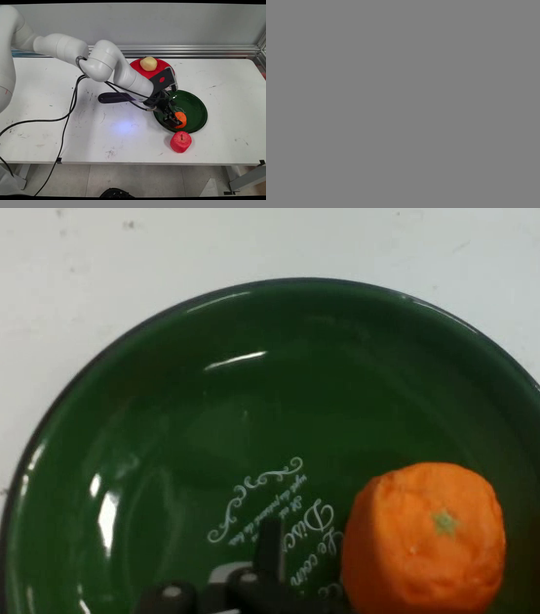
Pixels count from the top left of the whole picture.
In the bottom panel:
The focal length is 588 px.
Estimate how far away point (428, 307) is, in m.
0.263
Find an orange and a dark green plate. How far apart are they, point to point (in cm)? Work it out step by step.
Orange: at (426, 541), depth ≈ 19.4 cm
Dark green plate: at (245, 390), depth ≈ 27.0 cm
Difference in the image plane ≈ 8.7 cm
Depth difference = 27.0 − 19.4 = 7.6 cm
Distance = √(difference in the image plane² + depth difference²) = √(8.7² + 7.6²) = 11.6 cm
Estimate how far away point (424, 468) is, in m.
0.209
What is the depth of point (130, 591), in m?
0.231
